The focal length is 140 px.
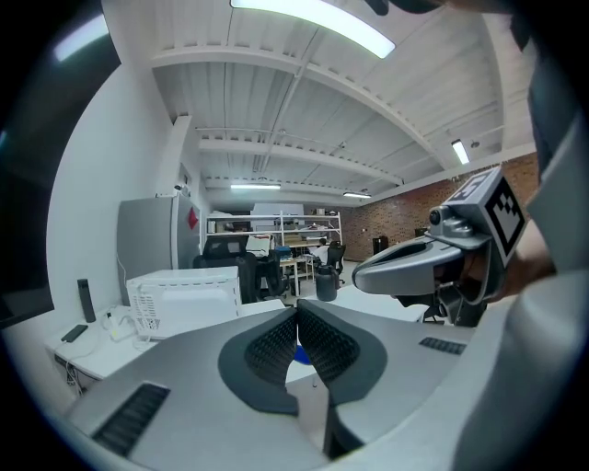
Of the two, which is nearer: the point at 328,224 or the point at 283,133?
the point at 283,133

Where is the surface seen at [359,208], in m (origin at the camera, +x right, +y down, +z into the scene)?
(2.515, -0.977, 5.246)

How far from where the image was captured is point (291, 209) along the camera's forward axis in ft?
14.925

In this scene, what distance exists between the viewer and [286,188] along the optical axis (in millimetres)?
3943

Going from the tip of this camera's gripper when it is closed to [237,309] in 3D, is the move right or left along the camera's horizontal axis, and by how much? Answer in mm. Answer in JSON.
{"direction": "left", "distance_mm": 226}

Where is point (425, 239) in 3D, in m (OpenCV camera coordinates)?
(0.158, 0.009, 0.134)

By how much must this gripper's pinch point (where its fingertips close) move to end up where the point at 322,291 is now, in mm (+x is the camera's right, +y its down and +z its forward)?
(154, 311, 707)

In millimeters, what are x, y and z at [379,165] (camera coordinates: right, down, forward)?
(2127, -1735, 3049)

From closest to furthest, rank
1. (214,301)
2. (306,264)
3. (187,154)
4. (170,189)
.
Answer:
1. (214,301)
2. (170,189)
3. (187,154)
4. (306,264)

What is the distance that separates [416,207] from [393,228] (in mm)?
1048

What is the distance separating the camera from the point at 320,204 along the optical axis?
4.723m

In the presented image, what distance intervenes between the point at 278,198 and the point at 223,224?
173.9cm

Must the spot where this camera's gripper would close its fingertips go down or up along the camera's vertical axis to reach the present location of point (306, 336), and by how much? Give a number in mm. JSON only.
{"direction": "down", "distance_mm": 26}

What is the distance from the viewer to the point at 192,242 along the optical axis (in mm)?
1006

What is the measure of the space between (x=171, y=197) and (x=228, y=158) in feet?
7.118

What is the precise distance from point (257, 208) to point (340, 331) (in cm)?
439.7

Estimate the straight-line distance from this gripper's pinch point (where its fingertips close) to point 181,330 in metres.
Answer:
0.585

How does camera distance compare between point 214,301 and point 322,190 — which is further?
point 322,190

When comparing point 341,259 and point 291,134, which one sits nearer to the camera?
point 291,134

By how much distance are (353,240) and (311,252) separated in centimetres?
266.0

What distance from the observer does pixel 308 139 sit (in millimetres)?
2185

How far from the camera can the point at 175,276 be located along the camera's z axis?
0.443 m

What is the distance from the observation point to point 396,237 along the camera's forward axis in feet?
13.703

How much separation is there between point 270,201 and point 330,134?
2.536 m

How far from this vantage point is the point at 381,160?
283.2 cm

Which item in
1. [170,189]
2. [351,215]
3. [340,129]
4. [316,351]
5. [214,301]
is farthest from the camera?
[351,215]

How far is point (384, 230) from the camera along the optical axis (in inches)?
177.54
